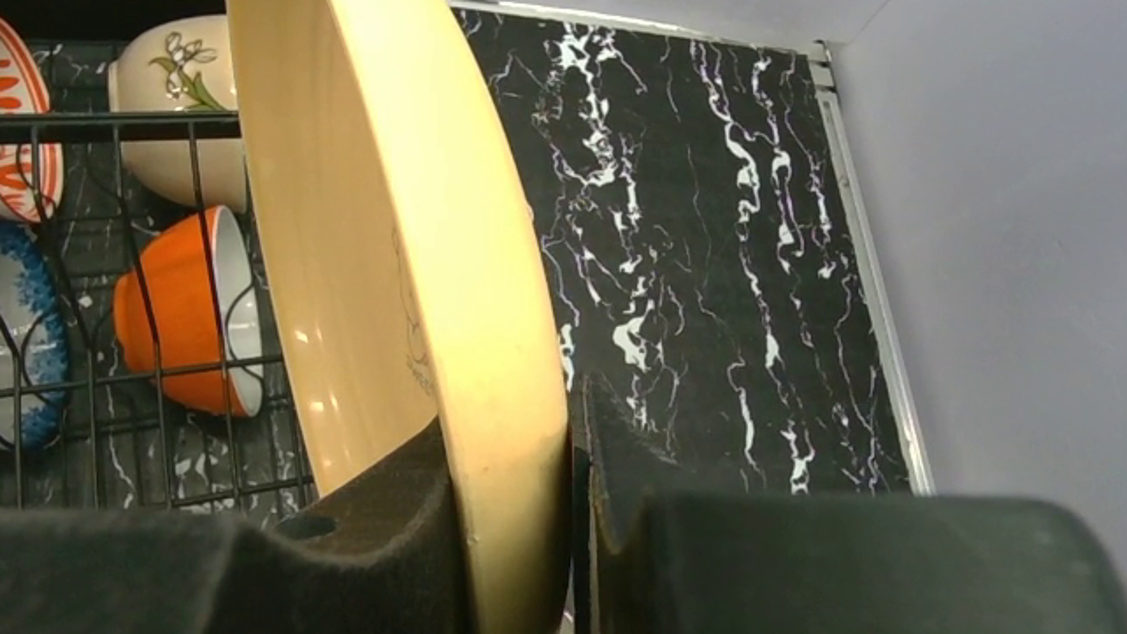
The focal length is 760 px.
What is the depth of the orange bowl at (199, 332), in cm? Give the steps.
Real size ≈ 9.8 cm
Edge pixels: (174, 226), (198, 409)
Size in the image = √((198 − 174)² + (409 − 226)²) = 185 px
Distance = focal length × real size / size in the image = 760 × 9.8 / 185 = 40.3 cm
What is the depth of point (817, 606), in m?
0.03
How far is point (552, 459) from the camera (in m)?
0.10
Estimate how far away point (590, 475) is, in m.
0.09
